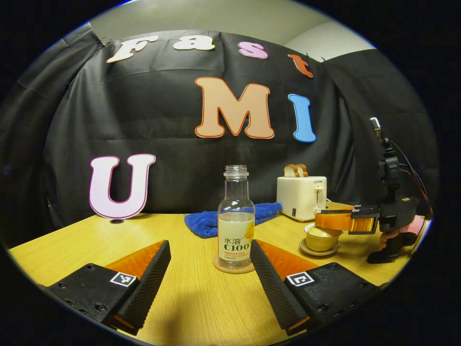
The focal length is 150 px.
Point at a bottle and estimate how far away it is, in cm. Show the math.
Position in the image: (236, 208)
Edges: (218, 216), (254, 216)
Apparent size = 254 - 218 = 36 px
Actual size ≈ 5.3 cm
Depth = focal length * actual size / apparent size = 150 * 5.3 / 36 = 22.1 cm
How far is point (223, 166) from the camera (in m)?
0.607
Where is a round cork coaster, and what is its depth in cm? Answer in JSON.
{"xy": [221, 268], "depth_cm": 21.7}
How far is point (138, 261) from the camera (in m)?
0.094
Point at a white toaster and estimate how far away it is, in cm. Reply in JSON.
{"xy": [301, 191], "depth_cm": 41.4}
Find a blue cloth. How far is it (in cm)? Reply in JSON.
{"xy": [201, 221], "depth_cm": 40.1}
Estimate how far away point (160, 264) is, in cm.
10.3
